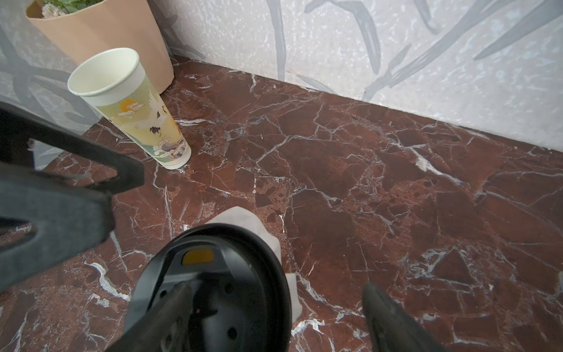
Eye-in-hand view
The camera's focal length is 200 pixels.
please estimate depth for pixel 59,84
=> 45.0 cm.
How far into the scene is pixel 188,255, counting from the camera?
=> 10.6 cm.
How much distance lies between pixel 188,255 and pixel 499,174, point to point?
=> 43.4 cm.
